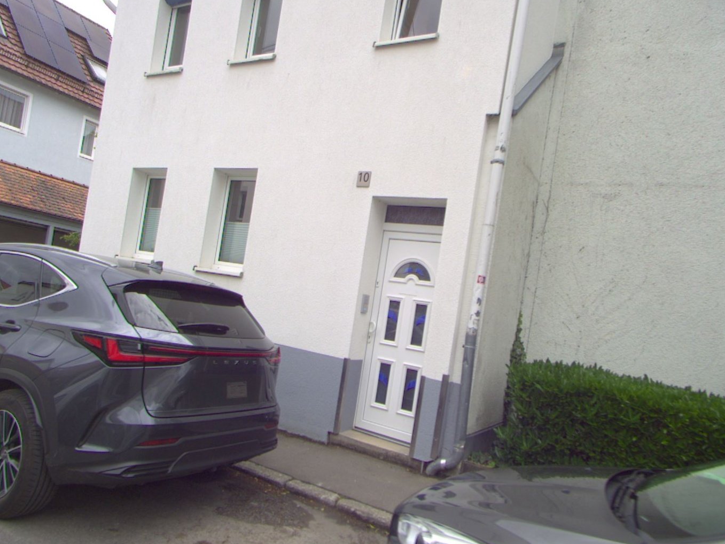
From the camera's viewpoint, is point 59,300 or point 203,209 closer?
point 59,300

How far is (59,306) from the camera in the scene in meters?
3.34

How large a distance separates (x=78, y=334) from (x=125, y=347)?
317mm

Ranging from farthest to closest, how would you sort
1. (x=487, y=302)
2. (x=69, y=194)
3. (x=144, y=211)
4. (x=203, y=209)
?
1. (x=69, y=194)
2. (x=144, y=211)
3. (x=203, y=209)
4. (x=487, y=302)

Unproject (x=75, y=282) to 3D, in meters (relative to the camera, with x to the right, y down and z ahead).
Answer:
(-1.85, 0.07, 3.42)

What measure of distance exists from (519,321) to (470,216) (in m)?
1.52

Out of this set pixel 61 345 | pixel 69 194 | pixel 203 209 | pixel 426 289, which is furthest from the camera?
pixel 69 194

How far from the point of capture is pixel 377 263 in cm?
569

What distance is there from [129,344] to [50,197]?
1409cm

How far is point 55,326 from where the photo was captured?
3.34 meters

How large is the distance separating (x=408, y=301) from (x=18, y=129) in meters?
19.1

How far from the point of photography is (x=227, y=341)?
11.4ft

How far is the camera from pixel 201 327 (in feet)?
11.1

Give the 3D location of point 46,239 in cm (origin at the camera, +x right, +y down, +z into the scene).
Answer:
(-1014, -101, 1718)

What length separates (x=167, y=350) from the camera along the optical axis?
3.11 m

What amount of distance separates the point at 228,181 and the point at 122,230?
1896 mm

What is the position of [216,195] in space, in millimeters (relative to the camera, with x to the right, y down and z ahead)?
(-1863, -930, 6839)

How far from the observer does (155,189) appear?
8.01 m

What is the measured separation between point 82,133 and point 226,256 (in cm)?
1684

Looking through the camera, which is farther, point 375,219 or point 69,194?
point 69,194

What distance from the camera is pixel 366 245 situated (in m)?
5.48

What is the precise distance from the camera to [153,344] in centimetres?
318

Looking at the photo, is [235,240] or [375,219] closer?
[375,219]
